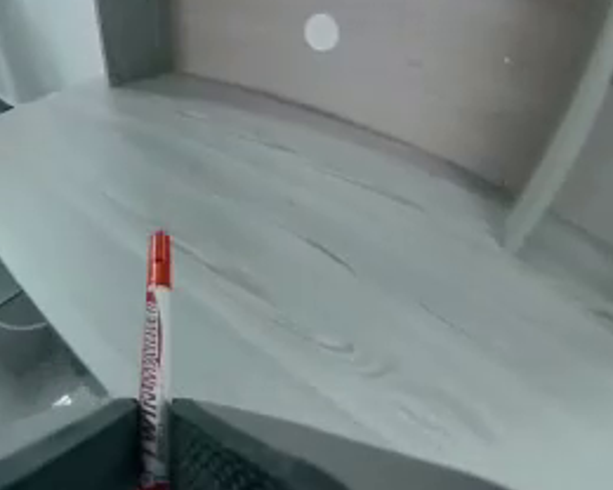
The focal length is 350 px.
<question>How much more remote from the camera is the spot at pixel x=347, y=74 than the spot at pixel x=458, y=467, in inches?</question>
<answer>10.5</answer>
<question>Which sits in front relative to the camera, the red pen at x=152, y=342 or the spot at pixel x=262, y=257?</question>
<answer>red pen at x=152, y=342</answer>
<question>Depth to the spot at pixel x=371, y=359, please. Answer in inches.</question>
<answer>9.7</answer>
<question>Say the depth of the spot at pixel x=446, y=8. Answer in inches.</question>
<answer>14.6</answer>
